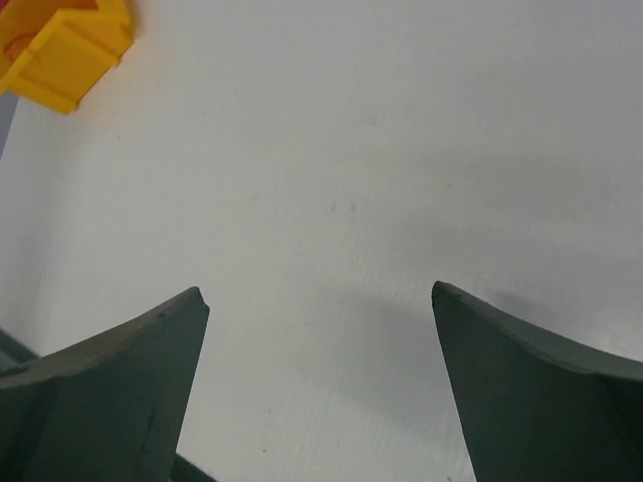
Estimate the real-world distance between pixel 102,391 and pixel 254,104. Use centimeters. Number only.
32.2
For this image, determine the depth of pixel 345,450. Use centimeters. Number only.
26.5
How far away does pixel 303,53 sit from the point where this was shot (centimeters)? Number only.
34.6
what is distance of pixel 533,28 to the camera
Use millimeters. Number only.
263
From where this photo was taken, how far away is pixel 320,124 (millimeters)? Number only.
321
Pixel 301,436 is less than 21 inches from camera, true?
yes
